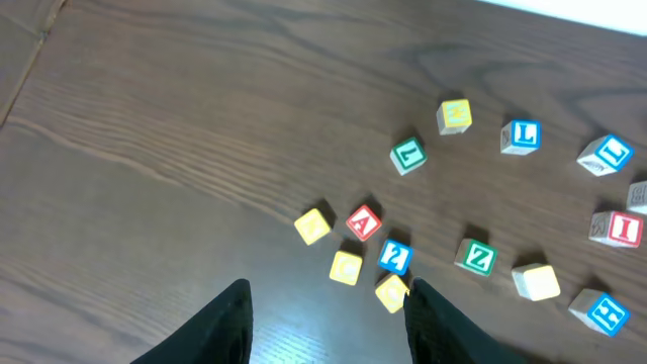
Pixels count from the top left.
Do I correct left or right to get aligned with the wooden cube at (533, 276)?
Right.
Do I correct left or right to get aligned with the yellow-faced cube at (313, 228)?
Left.
Do I correct left or right to get aligned with the block at (593, 307)?
Right.
How far should I advance the hand so its fingertips are level with the yellow-faced cube at (313, 228)?
237 millimeters.
How far does the hand have to reach forward to get level with the block at (593, 307)?
167 millimeters.
